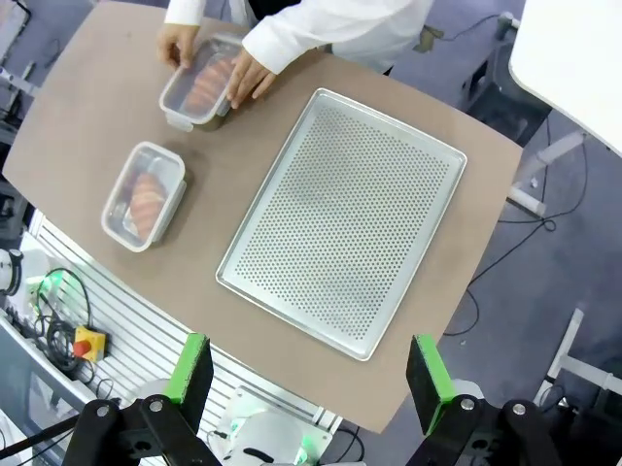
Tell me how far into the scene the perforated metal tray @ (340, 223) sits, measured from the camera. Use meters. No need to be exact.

0.61 meters

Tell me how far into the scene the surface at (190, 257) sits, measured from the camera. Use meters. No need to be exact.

0.64 meters

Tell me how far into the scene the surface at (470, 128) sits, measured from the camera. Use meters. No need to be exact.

0.60 meters

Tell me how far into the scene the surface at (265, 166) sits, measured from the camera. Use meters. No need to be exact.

0.64 meters

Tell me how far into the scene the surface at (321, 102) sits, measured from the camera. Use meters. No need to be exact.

0.63 meters

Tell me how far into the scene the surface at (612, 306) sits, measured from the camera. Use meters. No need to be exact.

1.31 meters

